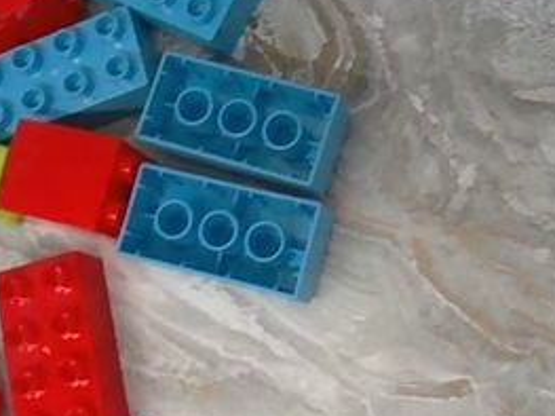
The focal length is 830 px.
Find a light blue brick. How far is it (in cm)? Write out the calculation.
Position in the image: (260, 239)
Endpoints: (132, 204), (324, 255)
Size in pixels = √((324 - 132)² + (255 - 204)²) = 199 px
Actual size ≈ 6.7 cm
Distance = focal length · actual size / size in pixels = 830 · 6.7 / 199 = 27.9 cm
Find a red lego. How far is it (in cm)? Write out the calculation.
Position in the image: (66, 389)
Endpoints: (7, 362), (115, 342)
Size in pixels = √((115 - 7)² + (362 - 342)²) = 110 px
Actual size ≈ 3.5 cm
Distance = focal length · actual size / size in pixels = 830 · 3.5 / 110 = 26.4 cm
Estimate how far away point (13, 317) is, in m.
0.277
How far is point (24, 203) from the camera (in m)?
0.269
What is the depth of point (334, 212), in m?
0.284
